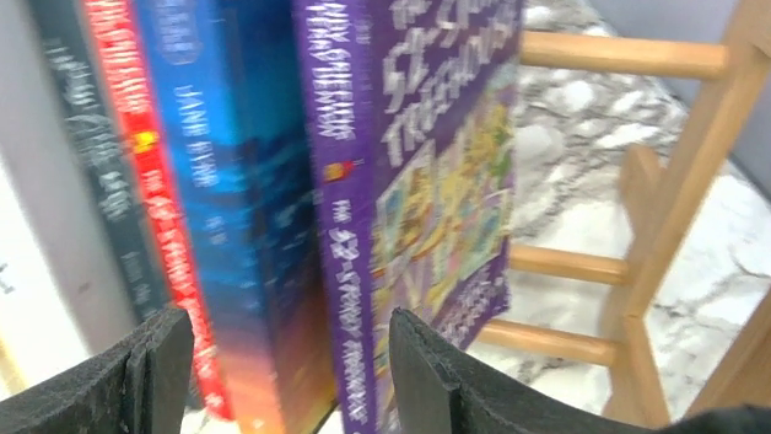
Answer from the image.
Distance from the claw tips to the purple book is estimated at 0.090 metres.
